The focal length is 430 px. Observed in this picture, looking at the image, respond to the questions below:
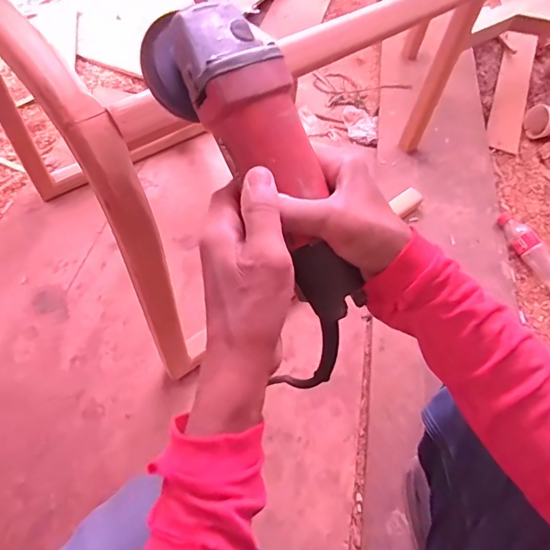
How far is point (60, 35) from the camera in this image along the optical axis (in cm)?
143.5

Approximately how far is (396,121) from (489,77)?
48.1 centimetres

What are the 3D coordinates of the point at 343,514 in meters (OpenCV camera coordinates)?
(0.110, 0.383, 0.715)

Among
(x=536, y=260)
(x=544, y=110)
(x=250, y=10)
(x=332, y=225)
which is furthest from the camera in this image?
(x=250, y=10)

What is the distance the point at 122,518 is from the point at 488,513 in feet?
1.001

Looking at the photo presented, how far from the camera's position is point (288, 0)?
159.2 cm

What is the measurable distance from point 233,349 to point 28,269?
80.4 cm

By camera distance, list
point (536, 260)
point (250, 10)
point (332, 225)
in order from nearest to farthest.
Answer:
point (332, 225) < point (536, 260) < point (250, 10)

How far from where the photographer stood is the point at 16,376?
0.783m

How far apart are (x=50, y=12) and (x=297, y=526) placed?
1.848 m

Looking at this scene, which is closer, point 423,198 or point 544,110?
point 423,198

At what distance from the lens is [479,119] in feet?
4.216

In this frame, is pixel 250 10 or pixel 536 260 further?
pixel 250 10

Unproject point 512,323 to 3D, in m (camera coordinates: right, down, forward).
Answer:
(0.170, 0.034, 0.313)

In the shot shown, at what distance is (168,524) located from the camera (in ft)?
0.792

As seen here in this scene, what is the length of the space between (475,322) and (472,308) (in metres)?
0.010

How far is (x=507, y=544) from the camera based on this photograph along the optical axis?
0.374 meters

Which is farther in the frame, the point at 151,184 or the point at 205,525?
the point at 151,184

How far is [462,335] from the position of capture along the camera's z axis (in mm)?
308

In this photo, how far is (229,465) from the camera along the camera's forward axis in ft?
0.828

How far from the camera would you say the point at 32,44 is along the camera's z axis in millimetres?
382

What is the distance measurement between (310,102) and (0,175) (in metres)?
0.913

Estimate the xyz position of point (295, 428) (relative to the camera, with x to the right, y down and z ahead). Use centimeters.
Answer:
(3.5, 26.8, 77.3)
